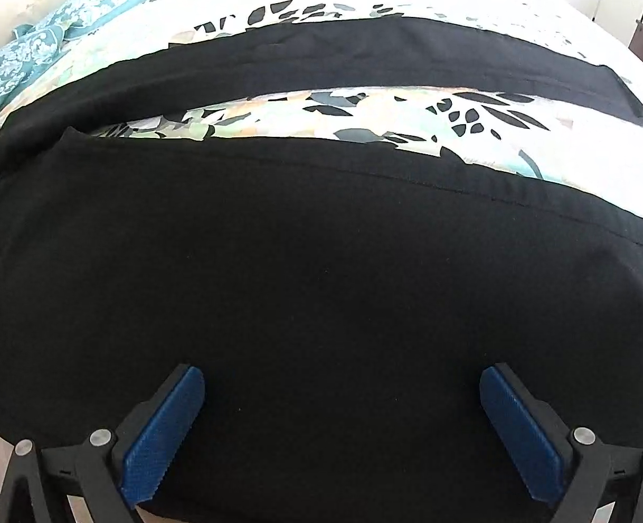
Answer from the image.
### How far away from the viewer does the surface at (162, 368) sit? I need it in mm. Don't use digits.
one hundred four millimetres

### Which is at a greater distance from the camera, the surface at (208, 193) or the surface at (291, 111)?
the surface at (291, 111)

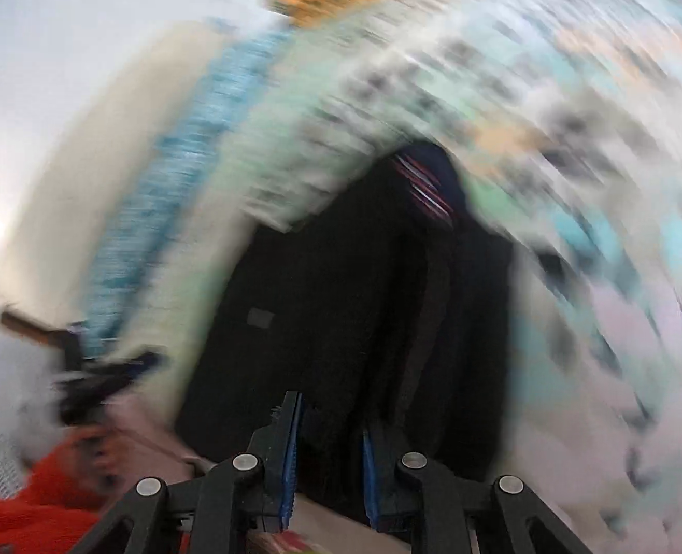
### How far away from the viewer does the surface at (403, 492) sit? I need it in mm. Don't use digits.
sixty-five millimetres

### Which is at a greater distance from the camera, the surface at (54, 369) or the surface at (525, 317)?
the surface at (54, 369)

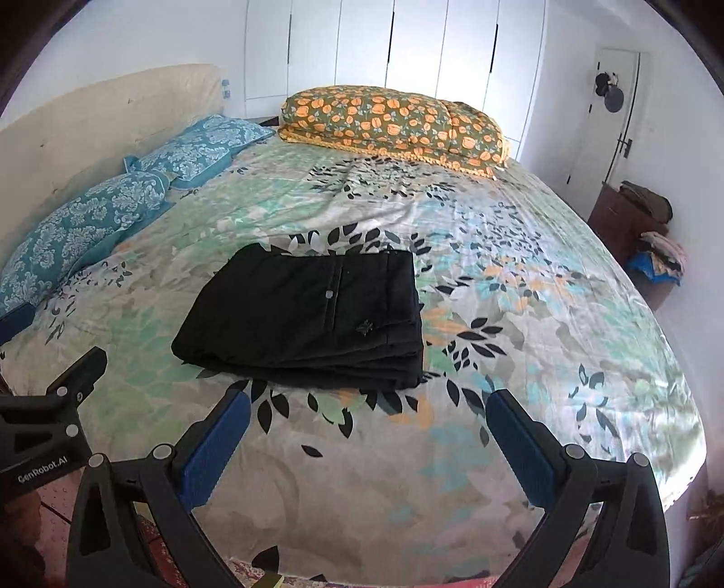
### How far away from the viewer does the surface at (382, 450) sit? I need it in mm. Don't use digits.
two hundred fifty-nine millimetres

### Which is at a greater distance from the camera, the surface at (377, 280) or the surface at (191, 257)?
the surface at (191, 257)

